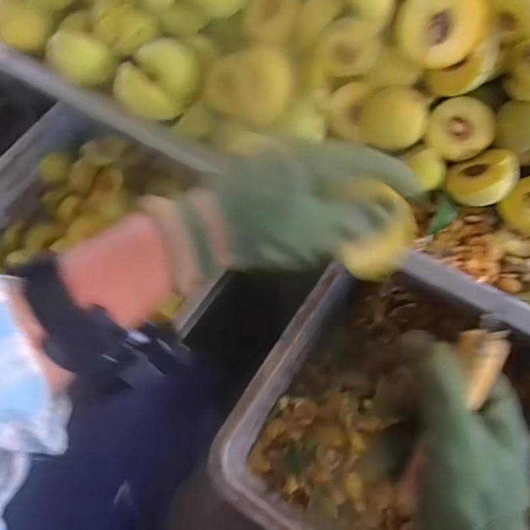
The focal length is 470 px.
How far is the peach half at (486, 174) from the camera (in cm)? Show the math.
Opposite edges: (447, 193), (519, 162)
Actual size ≈ 7.0 cm
Size in pixels = √((519 - 447)² + (193 - 162)²) = 78 px
Depth = focal length · actual size / size in pixels = 470 · 7.0 / 78 = 42.2 cm
